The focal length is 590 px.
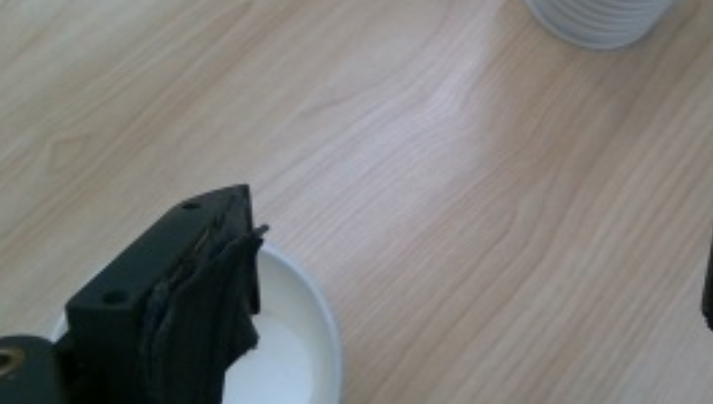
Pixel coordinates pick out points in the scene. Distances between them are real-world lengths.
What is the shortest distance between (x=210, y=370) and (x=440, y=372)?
0.519ft

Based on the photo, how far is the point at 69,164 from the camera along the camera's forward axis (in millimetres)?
250

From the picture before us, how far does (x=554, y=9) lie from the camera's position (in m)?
0.266

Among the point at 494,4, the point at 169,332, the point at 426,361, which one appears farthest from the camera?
the point at 494,4

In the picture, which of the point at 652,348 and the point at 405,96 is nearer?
the point at 652,348

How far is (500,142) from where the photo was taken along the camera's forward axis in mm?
258

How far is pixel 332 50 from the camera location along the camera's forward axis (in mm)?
271

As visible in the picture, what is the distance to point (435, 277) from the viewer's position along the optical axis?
23.8cm

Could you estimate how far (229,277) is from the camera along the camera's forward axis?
0.088 metres

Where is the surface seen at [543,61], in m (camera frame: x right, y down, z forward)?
(0.089, -0.067, 0.273)

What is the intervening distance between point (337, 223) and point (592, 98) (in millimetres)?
133

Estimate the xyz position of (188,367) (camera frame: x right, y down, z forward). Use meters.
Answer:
(-0.021, 0.021, 0.078)

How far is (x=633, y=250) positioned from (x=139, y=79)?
0.737 ft

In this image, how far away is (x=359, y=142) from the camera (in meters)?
0.257

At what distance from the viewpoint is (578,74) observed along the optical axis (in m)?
0.271

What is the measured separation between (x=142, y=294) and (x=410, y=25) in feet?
0.759

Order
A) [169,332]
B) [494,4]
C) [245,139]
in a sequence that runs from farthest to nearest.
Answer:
1. [494,4]
2. [245,139]
3. [169,332]

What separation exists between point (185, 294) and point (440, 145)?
193 mm

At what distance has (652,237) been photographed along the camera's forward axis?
24.6cm

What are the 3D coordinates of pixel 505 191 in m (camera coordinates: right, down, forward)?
(0.065, -0.005, 0.251)

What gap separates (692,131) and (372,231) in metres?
0.160

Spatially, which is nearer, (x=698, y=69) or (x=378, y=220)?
(x=378, y=220)

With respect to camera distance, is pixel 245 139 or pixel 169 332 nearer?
pixel 169 332
